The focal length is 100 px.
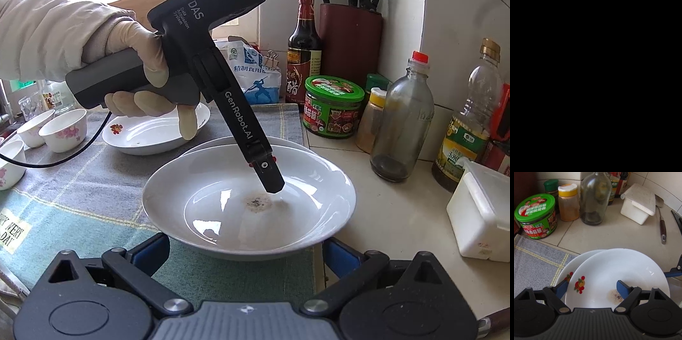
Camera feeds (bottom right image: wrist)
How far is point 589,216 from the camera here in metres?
0.223

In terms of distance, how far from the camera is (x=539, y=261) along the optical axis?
0.182 meters

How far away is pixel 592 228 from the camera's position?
24.7 centimetres

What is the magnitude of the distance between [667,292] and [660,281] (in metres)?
0.023

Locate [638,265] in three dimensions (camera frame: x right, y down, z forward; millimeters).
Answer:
(71, 16, 159)

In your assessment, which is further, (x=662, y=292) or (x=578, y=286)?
(x=578, y=286)

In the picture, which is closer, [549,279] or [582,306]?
[582,306]

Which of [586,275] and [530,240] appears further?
[530,240]

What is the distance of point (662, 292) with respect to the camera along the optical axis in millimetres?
76

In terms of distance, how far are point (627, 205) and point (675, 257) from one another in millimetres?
238

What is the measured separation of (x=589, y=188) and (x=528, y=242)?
19.0 centimetres

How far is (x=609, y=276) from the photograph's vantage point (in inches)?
6.01

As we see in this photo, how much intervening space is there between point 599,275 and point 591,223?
149mm

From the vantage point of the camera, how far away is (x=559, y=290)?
3.97 inches

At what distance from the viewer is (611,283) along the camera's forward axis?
152 mm

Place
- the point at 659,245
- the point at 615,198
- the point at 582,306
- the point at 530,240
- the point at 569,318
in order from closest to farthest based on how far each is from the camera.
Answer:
the point at 569,318 < the point at 582,306 < the point at 530,240 < the point at 659,245 < the point at 615,198

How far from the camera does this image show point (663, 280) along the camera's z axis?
136 mm

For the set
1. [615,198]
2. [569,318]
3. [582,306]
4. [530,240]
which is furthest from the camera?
[615,198]

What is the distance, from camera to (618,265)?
0.515ft

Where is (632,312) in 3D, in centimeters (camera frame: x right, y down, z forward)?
(2.4, 3.8, 5.4)

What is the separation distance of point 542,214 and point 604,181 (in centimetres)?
13.8

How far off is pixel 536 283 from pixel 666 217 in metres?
0.587

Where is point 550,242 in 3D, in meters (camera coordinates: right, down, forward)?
(-0.113, -0.033, 0.209)
